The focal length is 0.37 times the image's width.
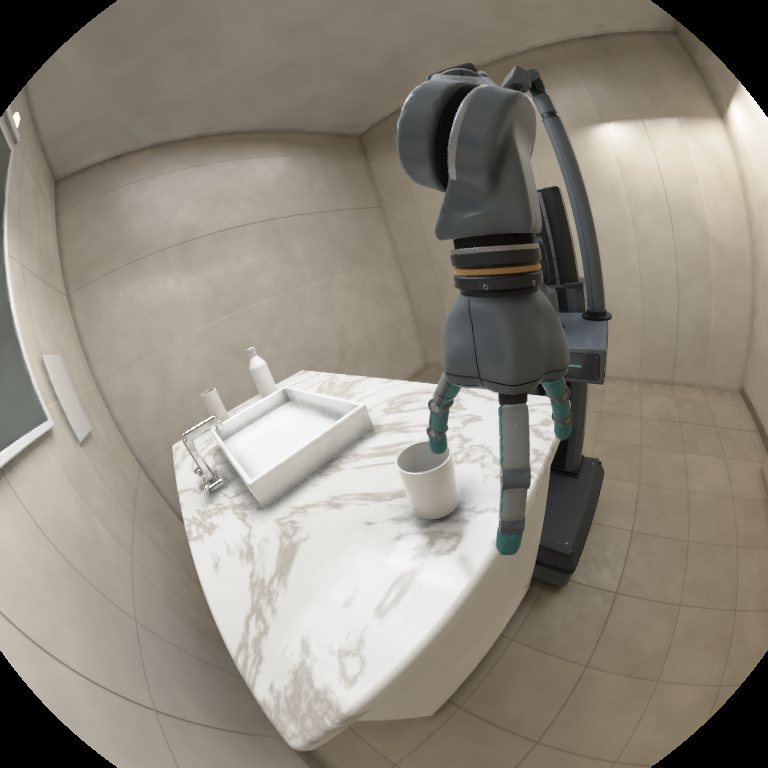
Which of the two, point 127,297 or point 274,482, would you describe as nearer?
point 274,482

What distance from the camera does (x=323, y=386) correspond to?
3.038 feet

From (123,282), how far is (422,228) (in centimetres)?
243.5

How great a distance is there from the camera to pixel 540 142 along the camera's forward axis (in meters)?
1.247

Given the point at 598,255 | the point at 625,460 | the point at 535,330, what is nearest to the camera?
the point at 535,330

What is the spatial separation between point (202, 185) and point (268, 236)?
67.4cm

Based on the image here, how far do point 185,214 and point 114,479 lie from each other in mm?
1655

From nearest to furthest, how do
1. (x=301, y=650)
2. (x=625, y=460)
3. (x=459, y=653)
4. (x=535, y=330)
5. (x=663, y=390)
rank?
(x=535, y=330) → (x=301, y=650) → (x=459, y=653) → (x=625, y=460) → (x=663, y=390)

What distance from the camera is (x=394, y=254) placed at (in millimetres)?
2663

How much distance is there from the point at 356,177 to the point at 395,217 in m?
0.575

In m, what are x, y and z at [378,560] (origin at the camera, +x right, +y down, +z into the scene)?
(-0.007, 0.212, 0.292)

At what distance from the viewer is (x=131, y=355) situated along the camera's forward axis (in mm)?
1227

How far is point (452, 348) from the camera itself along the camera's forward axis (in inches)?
6.78

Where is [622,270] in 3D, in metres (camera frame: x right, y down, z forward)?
(1.651, -0.786, 1.342)

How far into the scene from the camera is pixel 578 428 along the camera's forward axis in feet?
2.686

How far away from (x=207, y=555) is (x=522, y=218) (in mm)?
561

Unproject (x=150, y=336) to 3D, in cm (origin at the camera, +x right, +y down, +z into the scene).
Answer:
(-144.6, -29.4, 130.6)

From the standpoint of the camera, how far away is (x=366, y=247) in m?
2.411

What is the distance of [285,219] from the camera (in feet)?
6.029

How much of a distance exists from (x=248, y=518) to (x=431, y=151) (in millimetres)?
534

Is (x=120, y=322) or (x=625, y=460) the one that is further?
(x=120, y=322)

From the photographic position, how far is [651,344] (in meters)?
1.382
